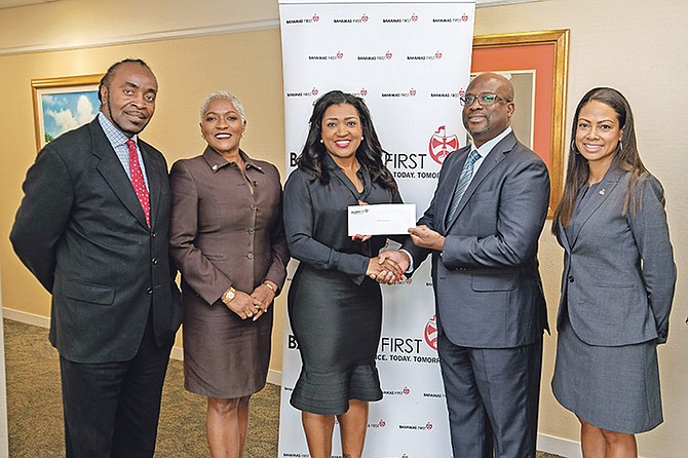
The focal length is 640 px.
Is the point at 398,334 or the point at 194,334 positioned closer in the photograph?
the point at 194,334

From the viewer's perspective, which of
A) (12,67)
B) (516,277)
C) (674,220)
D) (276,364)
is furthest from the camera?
(12,67)

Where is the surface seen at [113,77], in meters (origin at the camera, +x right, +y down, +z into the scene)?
(-0.82, -0.54, 2.29)

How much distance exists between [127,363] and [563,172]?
234 cm

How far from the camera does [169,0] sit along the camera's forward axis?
4.82 meters

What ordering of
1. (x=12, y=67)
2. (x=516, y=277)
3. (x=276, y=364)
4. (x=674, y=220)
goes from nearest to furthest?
(x=516, y=277) → (x=674, y=220) → (x=276, y=364) → (x=12, y=67)

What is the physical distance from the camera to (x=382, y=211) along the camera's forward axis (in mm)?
2545

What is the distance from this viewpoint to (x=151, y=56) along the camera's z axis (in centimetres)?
502

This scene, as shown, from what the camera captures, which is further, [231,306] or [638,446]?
[638,446]

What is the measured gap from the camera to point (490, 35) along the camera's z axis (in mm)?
3488

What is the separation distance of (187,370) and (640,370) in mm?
1731

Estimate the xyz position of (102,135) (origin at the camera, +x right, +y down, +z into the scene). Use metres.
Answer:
(-0.85, -0.33, 2.26)

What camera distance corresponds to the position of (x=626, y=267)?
7.23 feet

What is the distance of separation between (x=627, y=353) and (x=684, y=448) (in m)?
1.34

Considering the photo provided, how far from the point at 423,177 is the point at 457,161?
20.8 inches

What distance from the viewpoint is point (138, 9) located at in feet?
16.5

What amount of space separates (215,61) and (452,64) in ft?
7.39

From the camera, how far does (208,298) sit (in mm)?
2504

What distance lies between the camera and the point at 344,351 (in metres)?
2.59

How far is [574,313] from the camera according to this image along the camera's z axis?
231 cm

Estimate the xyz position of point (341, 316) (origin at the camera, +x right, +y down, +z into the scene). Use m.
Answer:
(-0.01, 0.35, 2.58)

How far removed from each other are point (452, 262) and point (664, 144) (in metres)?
1.41

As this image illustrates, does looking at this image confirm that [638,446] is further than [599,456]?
Yes
